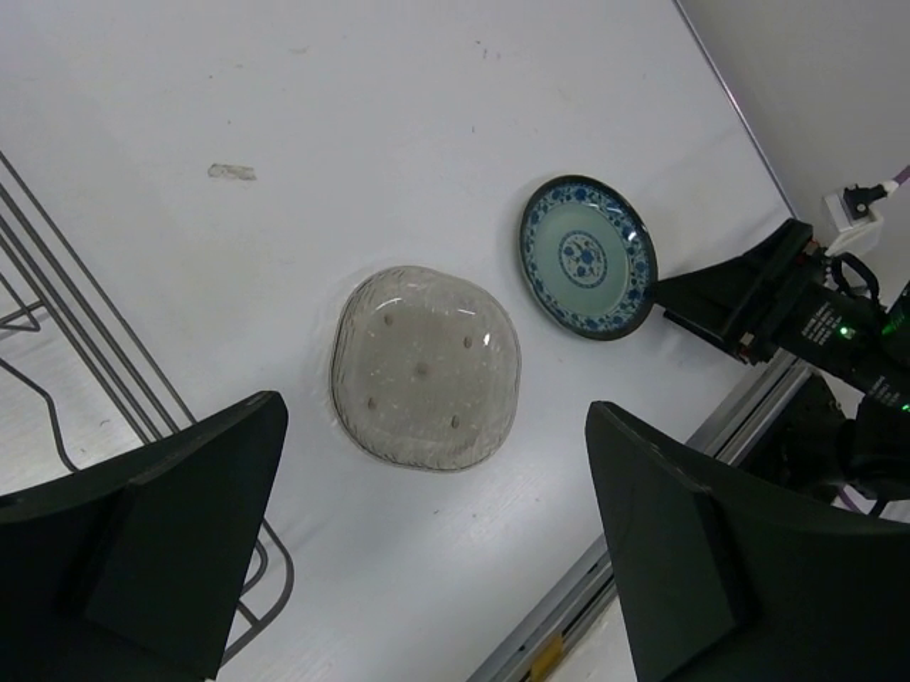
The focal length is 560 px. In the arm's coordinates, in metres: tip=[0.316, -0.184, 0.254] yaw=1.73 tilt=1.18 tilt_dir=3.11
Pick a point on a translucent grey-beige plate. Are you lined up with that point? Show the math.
Translucent grey-beige plate: at (428, 355)
Going straight down, the gripper lands at: (284, 454)
Error right in the picture ≈ 0.097 m
Error up in the picture ≈ 0.077 m
Picture right, in the arm's axes = (cos(yaw), sin(yaw)) = (cos(1.73), sin(1.73)) = (-0.159, 0.987)
Picture up, in the arm's axes = (-sin(yaw), cos(yaw)) = (-0.987, -0.159)
Move = error right · picture right + error up · picture up = 0.097 · (-0.159, 0.987) + 0.077 · (-0.987, -0.159) = (-0.091, 0.083) m
New position = tip + move = (0.316, -0.184) + (-0.091, 0.083) = (0.225, -0.101) m
Length of the move = √((-0.091)² + 0.083²) = 0.123 m
Lined up (within 0.02 m)? 0.123 ≥ 0.02, so no
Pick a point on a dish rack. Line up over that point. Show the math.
Dish rack: at (87, 397)
Going straight down, the gripper lands at: (284, 454)
Error right in the picture ≈ -0.114 m
Error up in the picture ≈ 0.027 m
Picture right, in the arm's axes = (cos(yaw), sin(yaw)) = (cos(1.73), sin(1.73)) = (-0.159, 0.987)
Picture up, in the arm's axes = (-sin(yaw), cos(yaw)) = (-0.987, -0.159)
Move = error right · picture right + error up · picture up = -0.114 · (-0.159, 0.987) + 0.027 · (-0.987, -0.159) = (-0.009, -0.117) m
New position = tip + move = (0.316, -0.184) + (-0.009, -0.117) = (0.307, -0.301) m
Length of the move = √((-0.009)² + (-0.117)²) = 0.117 m
Lined up before the move (within 0.02 m)? 0.117 ≥ 0.02, so no
